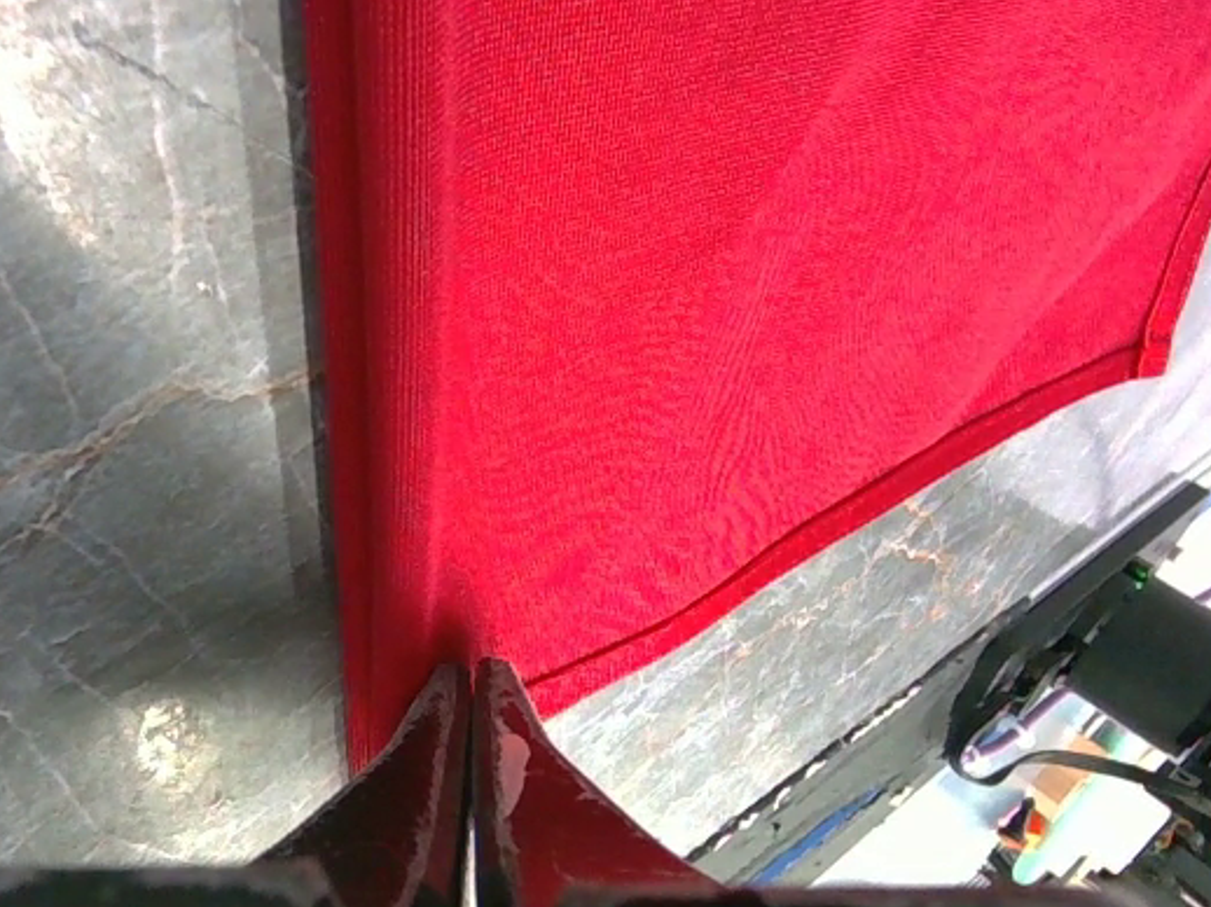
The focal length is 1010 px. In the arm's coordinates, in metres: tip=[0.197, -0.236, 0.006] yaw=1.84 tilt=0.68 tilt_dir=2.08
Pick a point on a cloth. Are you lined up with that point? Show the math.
Cloth: at (751, 234)
Where the gripper would land if it went straight down: (455, 666)
Offset right in the picture ≈ 0.051 m
Offset up in the picture ≈ 0.053 m
Picture right, in the arm's axes = (cos(yaw), sin(yaw)) = (cos(1.84), sin(1.84)) = (-0.266, 0.964)
Picture up, in the arm's axes = (-sin(yaw), cos(yaw)) = (-0.964, -0.266)
Move = offset right · picture right + offset up · picture up = 0.051 · (-0.266, 0.964) + 0.053 · (-0.964, -0.266) = (-0.065, 0.035) m
Goal = tip + move = (0.197, -0.236) + (-0.065, 0.035) = (0.132, -0.201) m
Distance to move = √((-0.065)² + 0.035²) = 0.074 m
Lined up (within 0.02 m)? 0.074 ≥ 0.02, so no
